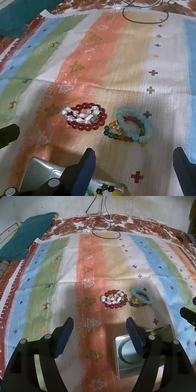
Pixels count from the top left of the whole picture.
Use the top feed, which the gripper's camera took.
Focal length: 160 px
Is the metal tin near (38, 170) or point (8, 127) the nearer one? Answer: Point (8, 127).
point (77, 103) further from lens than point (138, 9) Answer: No.
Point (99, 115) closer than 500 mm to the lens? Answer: Yes.
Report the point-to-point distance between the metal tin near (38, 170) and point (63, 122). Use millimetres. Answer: 112 mm.
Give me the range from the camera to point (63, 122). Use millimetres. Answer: 304 mm.
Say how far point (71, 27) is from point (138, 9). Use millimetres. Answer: 273 mm.
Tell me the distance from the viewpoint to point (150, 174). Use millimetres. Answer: 213 mm.
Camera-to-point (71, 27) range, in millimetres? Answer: 555 mm.
